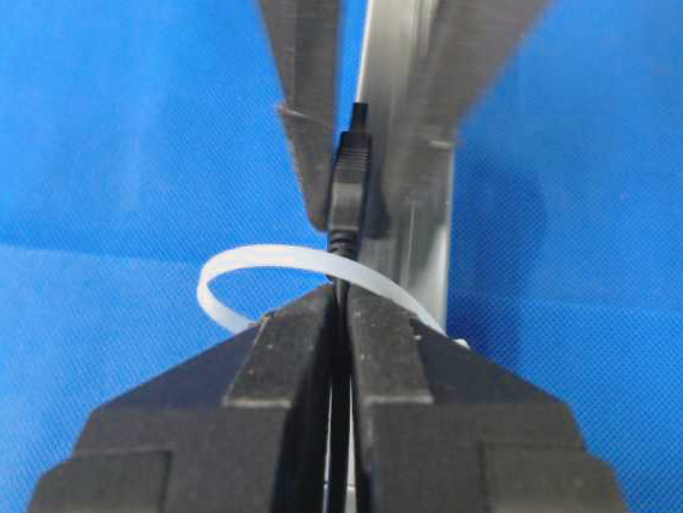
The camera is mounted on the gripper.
From this vantage point, how far off is the plug at (349,184)?
17.2 centimeters.
From this vantage point, how far off is point (122,16)?
27.9 centimeters.
From this vantage point, how far off is point (182,128)?
25.9 centimeters.
